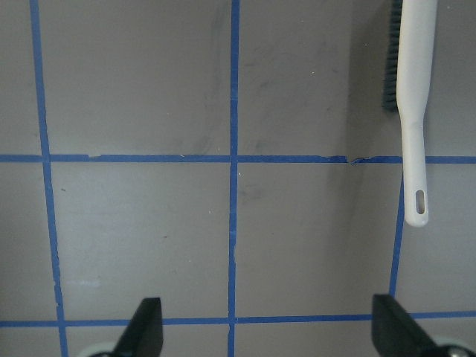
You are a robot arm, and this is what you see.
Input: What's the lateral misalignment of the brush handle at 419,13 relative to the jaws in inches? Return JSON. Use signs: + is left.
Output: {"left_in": -7.4}
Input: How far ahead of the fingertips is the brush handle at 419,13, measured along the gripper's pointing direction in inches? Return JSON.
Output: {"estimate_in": 9.9}
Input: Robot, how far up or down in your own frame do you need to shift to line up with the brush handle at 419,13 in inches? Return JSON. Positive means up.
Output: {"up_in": 8.7}
